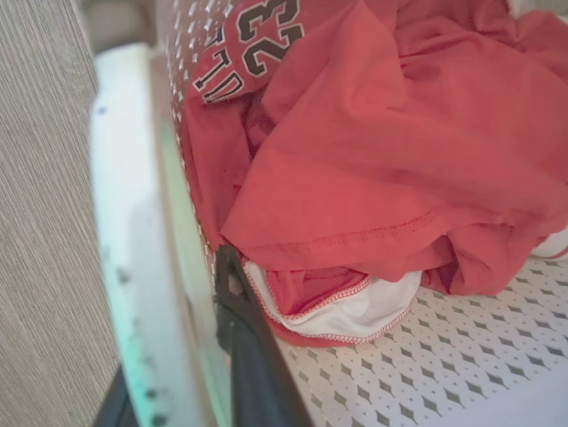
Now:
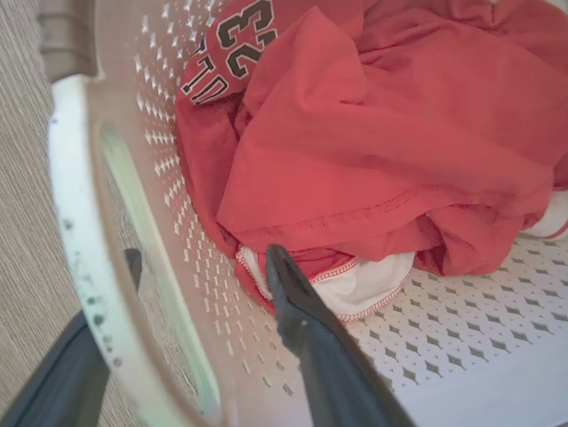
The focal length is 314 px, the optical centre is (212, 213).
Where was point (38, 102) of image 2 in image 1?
[59, 93]
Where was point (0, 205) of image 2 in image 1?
[17, 190]
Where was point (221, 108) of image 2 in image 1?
[231, 108]
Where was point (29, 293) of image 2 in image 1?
[41, 275]
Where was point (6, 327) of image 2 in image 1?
[15, 308]
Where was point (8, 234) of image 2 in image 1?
[23, 218]
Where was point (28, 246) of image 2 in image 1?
[42, 230]
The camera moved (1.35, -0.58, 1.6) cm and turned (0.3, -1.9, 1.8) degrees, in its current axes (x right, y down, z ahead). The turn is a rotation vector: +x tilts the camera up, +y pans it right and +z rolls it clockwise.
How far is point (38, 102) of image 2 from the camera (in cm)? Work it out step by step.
Same point in image 1: (59, 93)
Lens distortion: small
With the camera's turn undone = (59, 93) rotated by (-0.3, 1.9, -1.8) degrees = (68, 101)
Shift in x = 68 - 38 = 30 px
Pixels from centre = 68 - 212 = -144 px
Depth = (focal length * move right - pixels from centre * move ahead) / shift = (314 * 1.35 - (-144) * 1.6) / 30 = (423.9 - (-230.4)) / 30 = 654.3 / 30 = 21.8 cm
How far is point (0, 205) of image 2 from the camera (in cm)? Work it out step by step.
Same point in image 1: (17, 190)
Lens distortion: small
With the camera's turn undone = (17, 190) rotated by (-0.3, 1.9, -1.8) degrees = (31, 198)
Shift in x = 31 - 0 = 31 px
Pixels from centre = 31 - 212 = -181 px
Depth = (focal length * move right - pixels from centre * move ahead) / shift = (314 * 1.35 - (-181) * 1.6) / 31 = (423.9 - (-289.6)) / 31 = 713.5 / 31 = 23.0 cm
